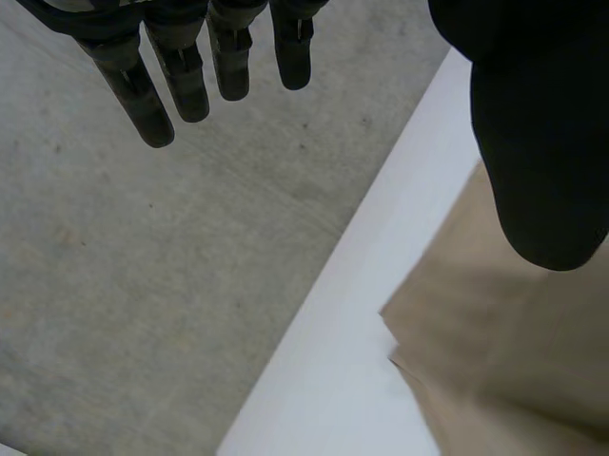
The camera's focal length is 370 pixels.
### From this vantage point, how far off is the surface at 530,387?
~20.4 cm

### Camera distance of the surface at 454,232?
~35.5 cm

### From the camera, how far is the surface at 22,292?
~59.3 cm

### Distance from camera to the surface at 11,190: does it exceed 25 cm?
yes

